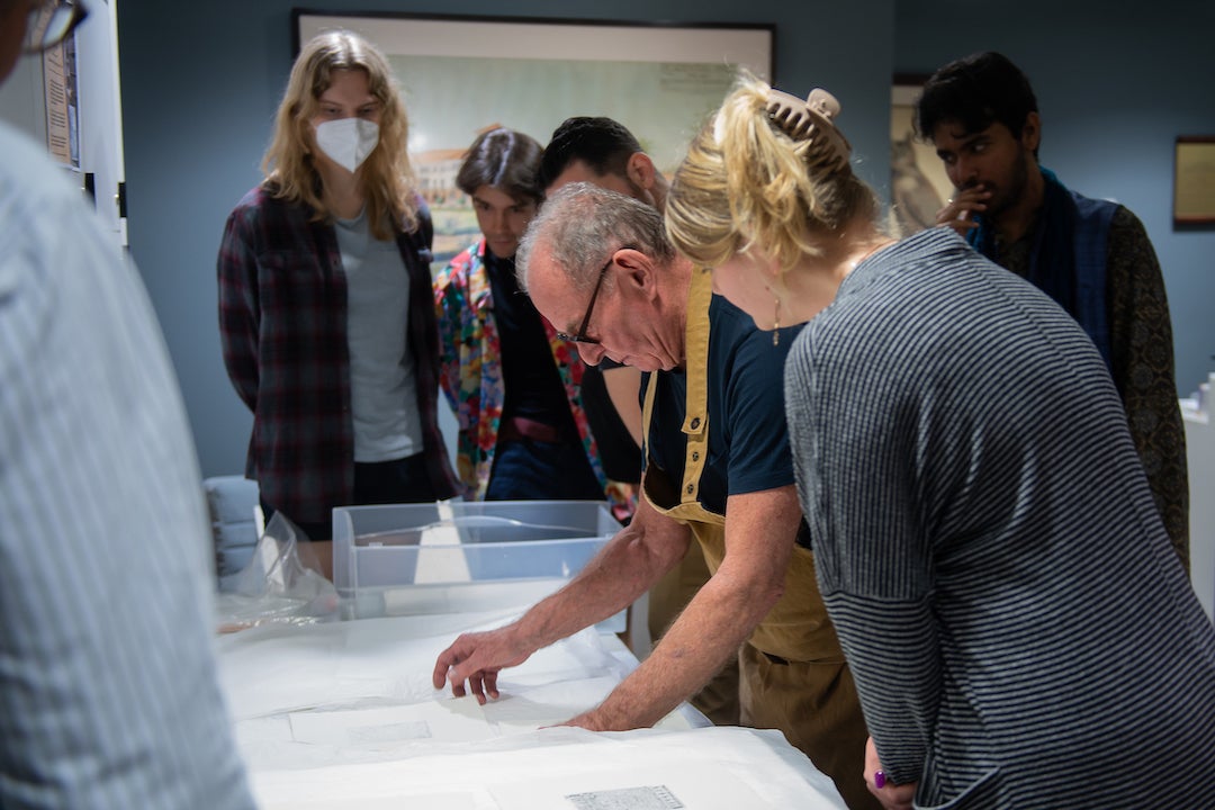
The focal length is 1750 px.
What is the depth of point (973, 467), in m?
1.830
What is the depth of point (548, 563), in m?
2.819
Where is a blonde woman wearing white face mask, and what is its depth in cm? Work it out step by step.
Location: (335, 298)
Edges: (329, 560), (332, 32)
Apparent size = √((332 − 329)² + (560 − 32)²) = 528 px
True size ≈ 94.4 cm
Depth = focal length × true size / apparent size = 1750 × 94.4 / 528 = 312.9 cm
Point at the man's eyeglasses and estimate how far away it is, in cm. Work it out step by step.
Location: (590, 309)
Edges: (576, 342), (613, 250)
Apparent size = √((613 − 576)² + (342 − 250)²) = 99 px
True size ≈ 13.9 cm
Depth = focal length × true size / apparent size = 1750 × 13.9 / 99 = 245.7 cm
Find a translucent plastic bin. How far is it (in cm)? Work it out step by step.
Location: (461, 554)
Edges: (333, 566), (618, 530)
Apparent size = √((618 − 333)² + (566 − 530)²) = 287 px
True size ≈ 45.7 cm
Depth = focal length × true size / apparent size = 1750 × 45.7 / 287 = 278.7 cm
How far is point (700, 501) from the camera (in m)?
2.418
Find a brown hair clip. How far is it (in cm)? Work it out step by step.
Location: (811, 125)
Edges: (774, 89), (847, 164)
Apparent size = √((847 − 774)² + (164 − 89)²) = 105 px
True size ≈ 12.1 cm
Depth = focal length × true size / apparent size = 1750 × 12.1 / 105 = 201.7 cm
